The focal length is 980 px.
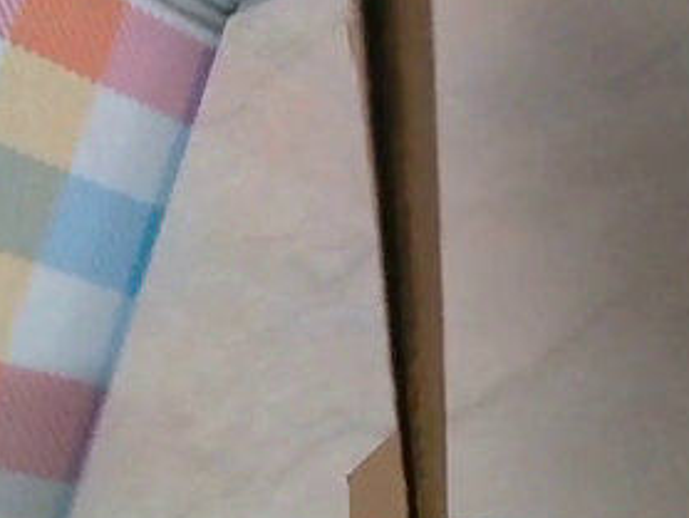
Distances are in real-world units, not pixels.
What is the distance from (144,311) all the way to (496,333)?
1.375ft

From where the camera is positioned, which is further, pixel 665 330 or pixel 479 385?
pixel 479 385

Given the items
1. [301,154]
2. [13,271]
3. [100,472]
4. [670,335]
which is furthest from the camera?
[13,271]

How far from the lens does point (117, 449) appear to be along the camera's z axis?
79.9cm

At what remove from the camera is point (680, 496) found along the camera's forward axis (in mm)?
392

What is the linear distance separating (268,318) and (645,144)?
0.312m

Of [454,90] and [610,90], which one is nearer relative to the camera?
[610,90]

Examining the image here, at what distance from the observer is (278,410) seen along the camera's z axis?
0.639 m

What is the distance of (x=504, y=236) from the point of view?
1.727ft

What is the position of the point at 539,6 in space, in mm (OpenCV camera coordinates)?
(115, -150, 564)

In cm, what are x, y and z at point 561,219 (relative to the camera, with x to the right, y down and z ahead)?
(11.2, -2.1, 49.6)

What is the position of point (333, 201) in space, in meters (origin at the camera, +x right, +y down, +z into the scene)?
(-0.007, -0.039, 0.670)

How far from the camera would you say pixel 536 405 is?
469 millimetres

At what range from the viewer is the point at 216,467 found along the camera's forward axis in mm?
676

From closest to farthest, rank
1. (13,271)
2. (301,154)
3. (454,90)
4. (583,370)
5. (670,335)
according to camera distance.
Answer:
(670,335), (583,370), (454,90), (301,154), (13,271)

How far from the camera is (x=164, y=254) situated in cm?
85.6

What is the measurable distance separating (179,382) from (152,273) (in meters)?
0.140

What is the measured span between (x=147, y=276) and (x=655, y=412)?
1.804 feet

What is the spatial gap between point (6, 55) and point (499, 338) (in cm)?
56.1

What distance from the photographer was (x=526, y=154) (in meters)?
0.533

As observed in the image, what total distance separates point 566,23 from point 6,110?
0.526 meters

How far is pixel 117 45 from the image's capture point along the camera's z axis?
0.922 m

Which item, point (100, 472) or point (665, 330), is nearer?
point (665, 330)
